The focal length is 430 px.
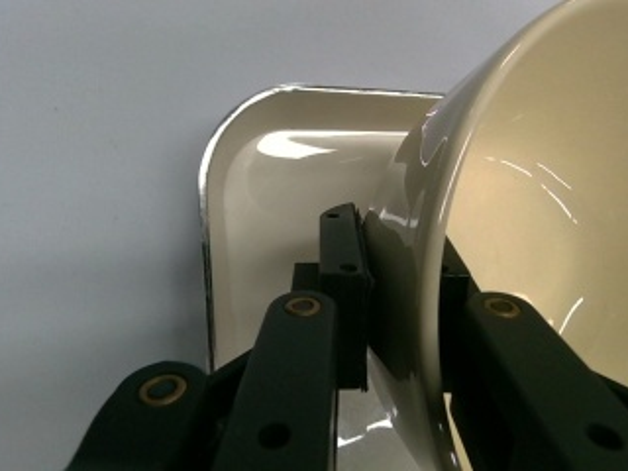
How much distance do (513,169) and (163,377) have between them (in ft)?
0.362

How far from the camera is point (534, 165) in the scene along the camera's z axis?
0.122 m

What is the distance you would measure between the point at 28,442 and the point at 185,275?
0.059 meters

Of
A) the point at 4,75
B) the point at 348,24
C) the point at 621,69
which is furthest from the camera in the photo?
the point at 348,24

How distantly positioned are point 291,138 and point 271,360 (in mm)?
91

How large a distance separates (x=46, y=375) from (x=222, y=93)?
9.4 centimetres

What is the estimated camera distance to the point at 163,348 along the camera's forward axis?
0.417ft

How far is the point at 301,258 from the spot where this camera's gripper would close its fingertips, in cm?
3.4

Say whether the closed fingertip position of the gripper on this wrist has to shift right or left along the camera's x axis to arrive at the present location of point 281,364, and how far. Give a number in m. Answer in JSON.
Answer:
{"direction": "left", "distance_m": 0.019}

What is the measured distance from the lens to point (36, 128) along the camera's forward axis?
0.117 meters

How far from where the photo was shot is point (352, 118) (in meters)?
0.143

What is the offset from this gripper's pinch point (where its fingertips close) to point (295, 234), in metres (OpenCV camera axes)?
(-0.020, -0.002, 0.027)

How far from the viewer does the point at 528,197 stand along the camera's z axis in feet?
0.416

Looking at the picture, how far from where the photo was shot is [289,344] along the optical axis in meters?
0.064

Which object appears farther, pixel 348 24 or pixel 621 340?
pixel 348 24

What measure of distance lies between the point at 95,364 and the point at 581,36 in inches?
5.59

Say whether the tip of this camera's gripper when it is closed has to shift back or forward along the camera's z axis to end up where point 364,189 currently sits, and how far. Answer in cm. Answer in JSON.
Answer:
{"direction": "forward", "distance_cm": 3.6}

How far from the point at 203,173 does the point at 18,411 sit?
0.080 metres

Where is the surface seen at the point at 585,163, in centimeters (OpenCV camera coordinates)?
(7.5, -2.0, 11.3)

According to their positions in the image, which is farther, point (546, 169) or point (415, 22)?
point (415, 22)

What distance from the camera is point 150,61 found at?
126 millimetres

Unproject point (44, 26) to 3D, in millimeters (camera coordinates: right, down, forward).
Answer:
(-73, -57, 118)

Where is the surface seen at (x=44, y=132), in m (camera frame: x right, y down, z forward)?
(-0.073, -0.028, 0.117)

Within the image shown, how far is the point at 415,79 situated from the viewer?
6.15 inches

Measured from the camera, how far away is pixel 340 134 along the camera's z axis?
144 millimetres

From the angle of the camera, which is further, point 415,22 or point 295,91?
point 415,22

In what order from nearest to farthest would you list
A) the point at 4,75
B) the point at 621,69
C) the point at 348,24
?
the point at 621,69
the point at 4,75
the point at 348,24
